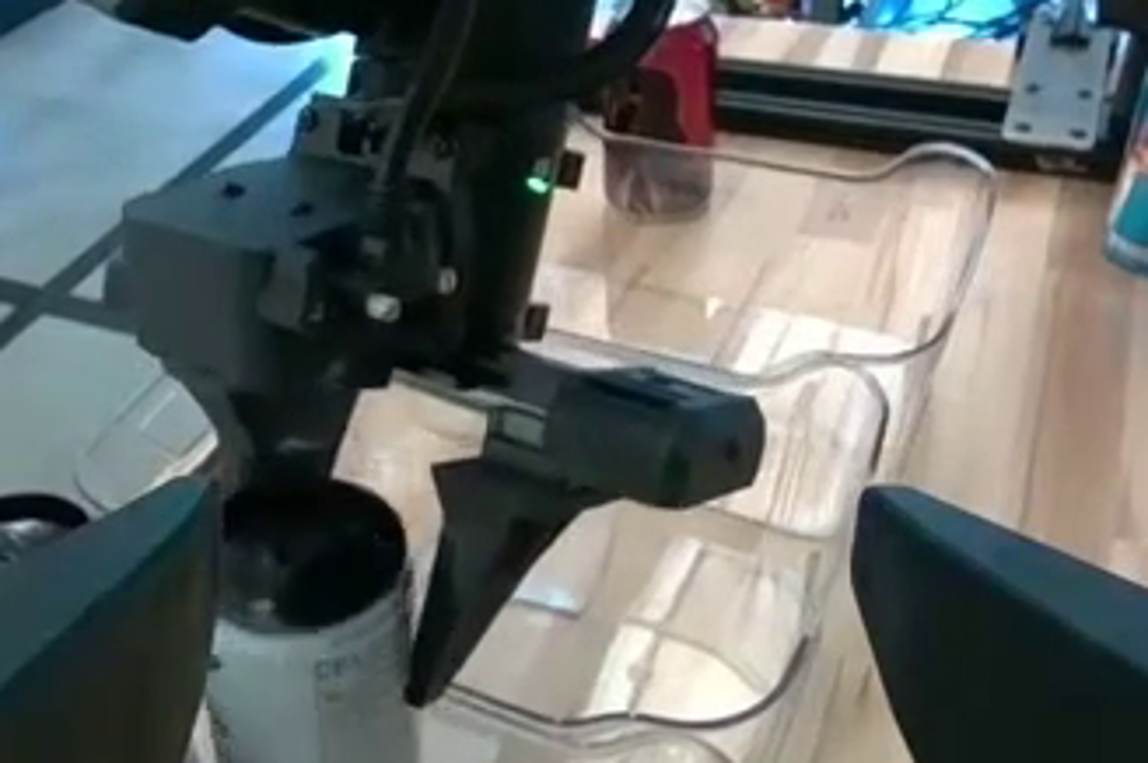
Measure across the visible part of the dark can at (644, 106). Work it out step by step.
True span: about 6.1 cm
Edge pixels: (603, 106), (712, 106)
Apparent span = 712 - 603 = 109 px
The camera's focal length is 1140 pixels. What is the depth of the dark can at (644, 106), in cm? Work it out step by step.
Depth = focal length * true span / apparent span = 1140 * 6.1 / 109 = 63.8 cm
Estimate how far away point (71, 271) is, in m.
2.34
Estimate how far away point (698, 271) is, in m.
0.64
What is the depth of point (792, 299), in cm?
60.9
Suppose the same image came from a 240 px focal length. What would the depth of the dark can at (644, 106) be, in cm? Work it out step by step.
Depth = focal length * true span / apparent span = 240 * 6.1 / 109 = 13.4 cm
